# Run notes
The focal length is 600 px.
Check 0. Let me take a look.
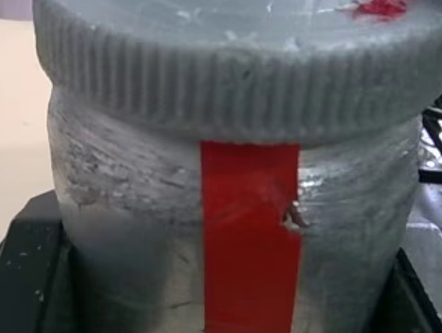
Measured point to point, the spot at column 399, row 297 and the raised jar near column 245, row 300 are 0.020 m apart.
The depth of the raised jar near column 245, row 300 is 0.062 m.
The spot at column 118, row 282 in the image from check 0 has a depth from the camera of 0.066 m.
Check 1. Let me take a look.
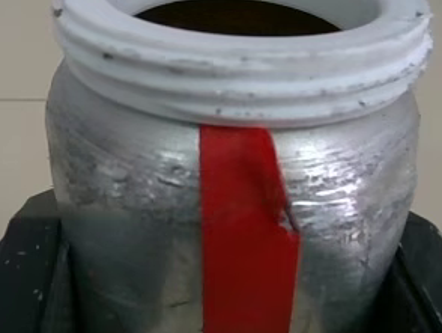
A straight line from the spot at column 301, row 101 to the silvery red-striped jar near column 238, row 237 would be 0.014 m long.
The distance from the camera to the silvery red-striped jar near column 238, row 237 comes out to 0.058 m.
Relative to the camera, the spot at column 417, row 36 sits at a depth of 0.062 m.
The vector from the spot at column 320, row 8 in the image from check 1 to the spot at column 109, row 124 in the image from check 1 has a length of 0.033 m.
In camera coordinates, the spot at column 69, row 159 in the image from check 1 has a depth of 0.064 m.
